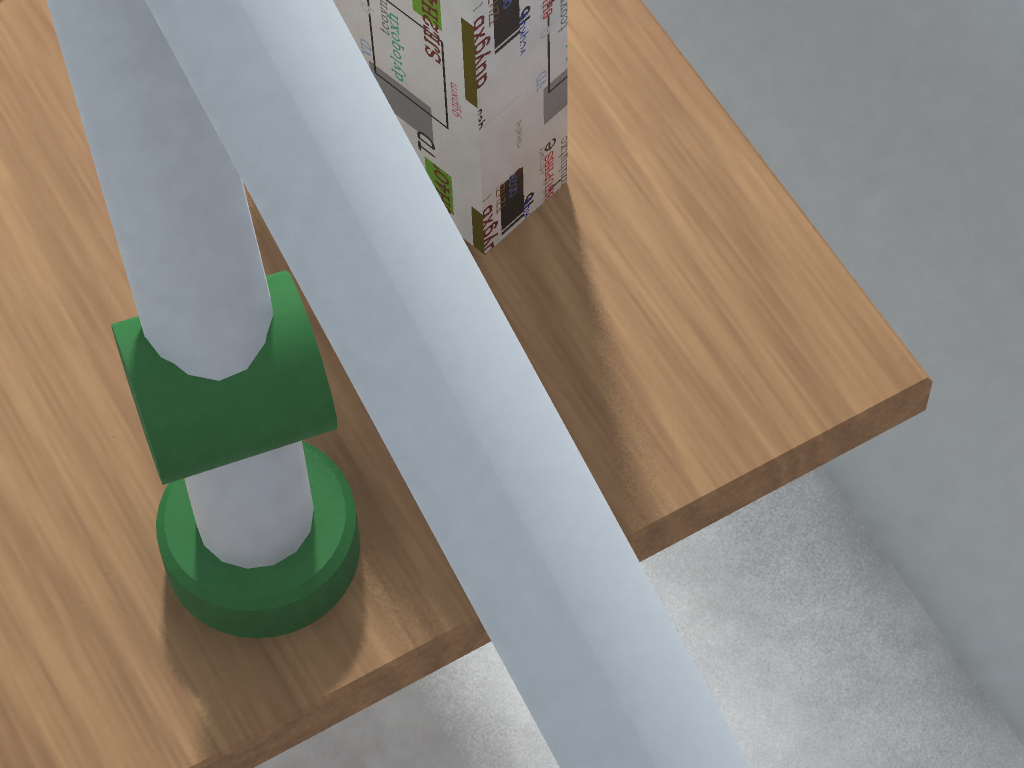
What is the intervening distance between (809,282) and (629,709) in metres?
0.493

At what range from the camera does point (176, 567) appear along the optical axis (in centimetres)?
109.5

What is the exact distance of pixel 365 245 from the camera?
2.452ft

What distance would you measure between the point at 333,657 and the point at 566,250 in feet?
0.742

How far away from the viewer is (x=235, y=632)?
3.636 feet

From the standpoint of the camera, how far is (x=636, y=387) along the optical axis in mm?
1173

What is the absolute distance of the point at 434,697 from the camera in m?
1.790

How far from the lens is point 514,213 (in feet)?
3.955

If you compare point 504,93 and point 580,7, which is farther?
point 580,7

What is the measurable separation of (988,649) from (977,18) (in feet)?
1.768

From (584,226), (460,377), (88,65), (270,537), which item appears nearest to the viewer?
(460,377)

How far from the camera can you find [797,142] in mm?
1640

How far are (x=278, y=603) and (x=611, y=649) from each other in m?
0.370

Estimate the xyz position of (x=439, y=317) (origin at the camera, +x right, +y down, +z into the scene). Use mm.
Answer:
(-21, -19, 747)

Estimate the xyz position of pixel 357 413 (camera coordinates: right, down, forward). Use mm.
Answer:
(-68, 13, 1169)

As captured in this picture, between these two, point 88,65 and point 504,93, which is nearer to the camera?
point 88,65

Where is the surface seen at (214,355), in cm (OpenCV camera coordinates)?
(-10.9, -1.0, 96.5)

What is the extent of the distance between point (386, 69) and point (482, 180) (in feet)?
0.210

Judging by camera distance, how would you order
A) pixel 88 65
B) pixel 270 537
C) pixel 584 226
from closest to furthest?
1. pixel 88 65
2. pixel 270 537
3. pixel 584 226

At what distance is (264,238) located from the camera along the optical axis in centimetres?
121.6

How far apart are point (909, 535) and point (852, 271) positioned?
0.218 meters

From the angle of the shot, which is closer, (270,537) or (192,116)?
(192,116)

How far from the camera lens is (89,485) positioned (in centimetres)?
115.3
